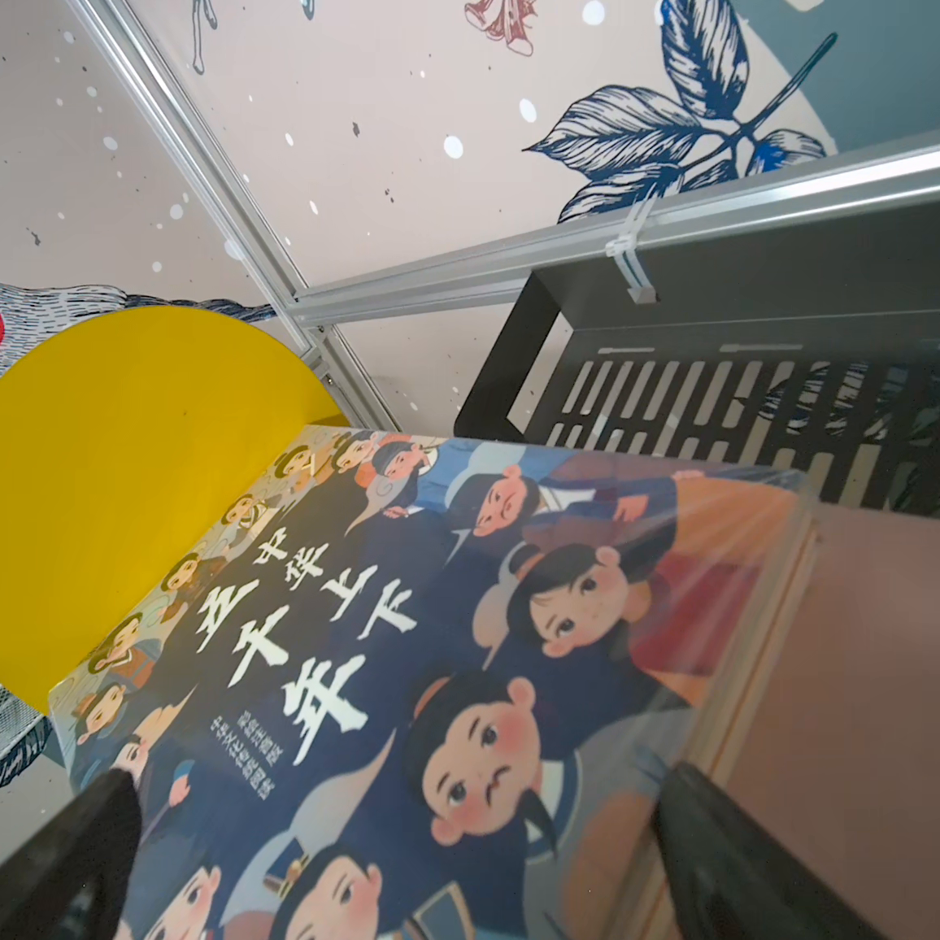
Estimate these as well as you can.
Determine whether the book is within 0.1 m of the end-effector fingertips. Reply YES or NO.
YES
